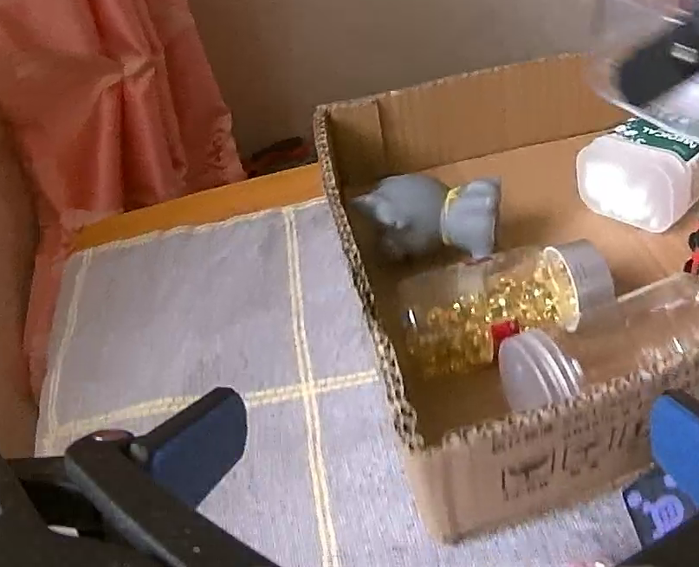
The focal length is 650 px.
Prompt: How far from the camera would you say the spot at (276, 19) is (inches)?
Response: 34.8

Prompt: Looking at this photo, is the spot at (27, 320) or the spot at (105, 293) farther from where the picture was taken?
Response: spot at (27, 320)

Prompt: Please tell me the depth of the spot at (696, 82) as seen from the camera. (Unit: inches)
Response: 6.0

Prompt: What is the depth separation between the spot at (390, 550) and the spot at (313, 425), the farther of the two (inches)?
Response: 2.0

Prompt: Give me the depth of the spot at (682, 550). (Unit: inches)
Response: 2.4

